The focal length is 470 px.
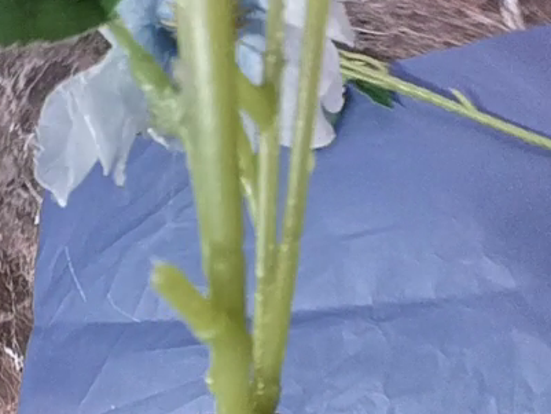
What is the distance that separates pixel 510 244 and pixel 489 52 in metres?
0.11

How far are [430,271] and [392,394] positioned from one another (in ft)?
0.21

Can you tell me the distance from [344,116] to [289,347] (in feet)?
0.43

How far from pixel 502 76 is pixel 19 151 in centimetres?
40.0

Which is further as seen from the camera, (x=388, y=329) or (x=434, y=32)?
(x=434, y=32)

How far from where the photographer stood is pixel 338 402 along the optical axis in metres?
0.22

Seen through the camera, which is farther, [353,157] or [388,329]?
[353,157]

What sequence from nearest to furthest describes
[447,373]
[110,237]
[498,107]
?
[447,373] < [498,107] < [110,237]

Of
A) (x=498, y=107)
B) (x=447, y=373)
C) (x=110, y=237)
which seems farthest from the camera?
(x=110, y=237)

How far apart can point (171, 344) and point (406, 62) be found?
217 mm

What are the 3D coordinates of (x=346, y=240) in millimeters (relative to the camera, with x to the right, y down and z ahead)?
(38, 17, 247)

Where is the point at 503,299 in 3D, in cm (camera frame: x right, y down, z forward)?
(11.0, 4.4, 20.6)

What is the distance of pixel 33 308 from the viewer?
329 mm

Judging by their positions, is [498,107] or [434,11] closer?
[498,107]

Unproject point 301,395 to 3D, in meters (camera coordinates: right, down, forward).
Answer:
(0.014, 0.097, 0.231)

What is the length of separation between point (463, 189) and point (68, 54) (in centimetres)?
37.0

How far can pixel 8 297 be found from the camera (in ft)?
1.14

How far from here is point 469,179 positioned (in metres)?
0.23

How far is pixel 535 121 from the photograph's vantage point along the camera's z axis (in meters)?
0.22

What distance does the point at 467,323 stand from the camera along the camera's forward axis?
0.21 m

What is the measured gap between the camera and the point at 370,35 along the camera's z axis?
276mm

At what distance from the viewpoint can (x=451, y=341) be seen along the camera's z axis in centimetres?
21.0

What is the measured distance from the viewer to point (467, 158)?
23.1 centimetres
